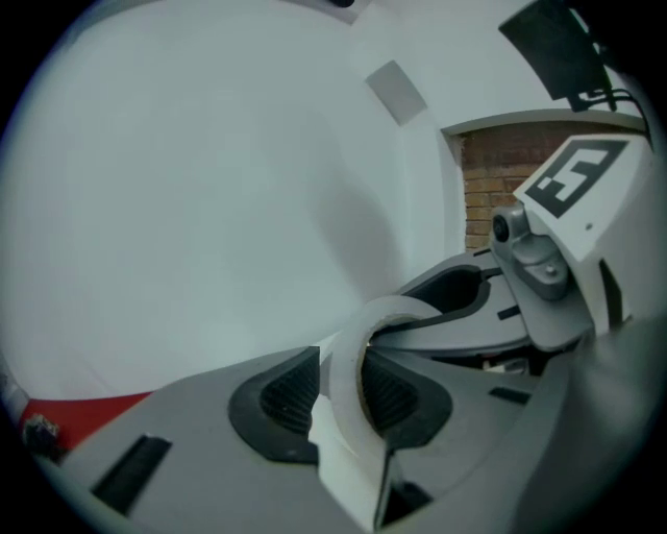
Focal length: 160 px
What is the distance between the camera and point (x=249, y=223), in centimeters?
33.5

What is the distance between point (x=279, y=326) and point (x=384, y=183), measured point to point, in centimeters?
59.9

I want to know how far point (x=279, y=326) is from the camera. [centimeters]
41.7

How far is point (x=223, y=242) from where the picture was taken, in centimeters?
31.2

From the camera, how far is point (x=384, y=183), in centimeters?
52.8

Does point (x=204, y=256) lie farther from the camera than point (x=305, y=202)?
nope

